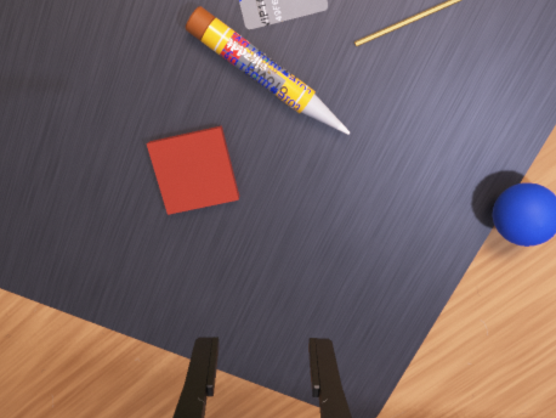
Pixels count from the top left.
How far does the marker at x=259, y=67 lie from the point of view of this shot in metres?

Depth: 0.329 metres.

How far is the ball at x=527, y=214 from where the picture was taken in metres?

It's 0.334 metres away.

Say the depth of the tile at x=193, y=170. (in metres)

That's 0.358 metres.

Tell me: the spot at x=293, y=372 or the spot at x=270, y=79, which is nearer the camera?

The spot at x=270, y=79.

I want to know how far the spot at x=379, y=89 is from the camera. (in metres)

The camera is 0.350 metres from the spot at x=379, y=89.

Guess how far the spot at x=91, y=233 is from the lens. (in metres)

0.383 metres or so.

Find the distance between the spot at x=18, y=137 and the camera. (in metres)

Maybe 0.361 metres.

